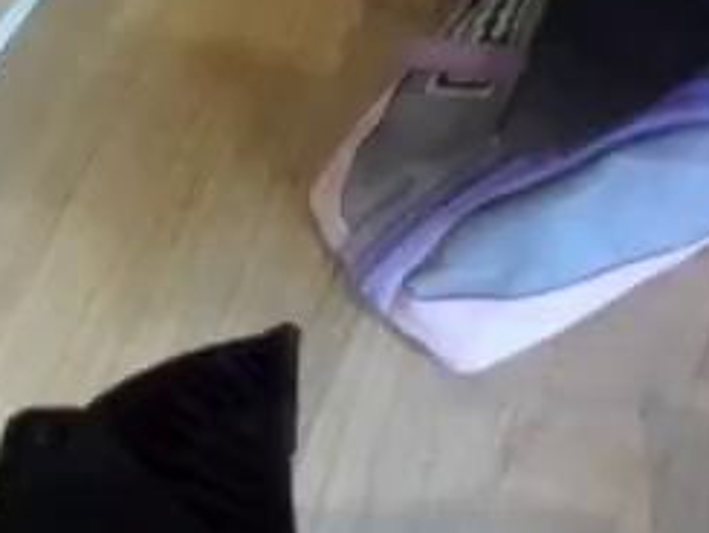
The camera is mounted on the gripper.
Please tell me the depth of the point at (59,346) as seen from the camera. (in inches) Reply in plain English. The camera sees the point at (59,346) at a depth of 11.5 inches.
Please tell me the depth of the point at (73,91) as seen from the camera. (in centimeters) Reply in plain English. The camera sees the point at (73,91) at a depth of 32.1 centimeters.
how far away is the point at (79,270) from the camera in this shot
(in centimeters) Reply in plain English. The distance from the camera to the point at (79,270) is 30.0 centimeters.
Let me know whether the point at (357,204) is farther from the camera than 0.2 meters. yep
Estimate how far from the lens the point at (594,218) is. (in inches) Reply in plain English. The point at (594,218) is at a depth of 9.3 inches.
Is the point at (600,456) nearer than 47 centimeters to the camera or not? yep
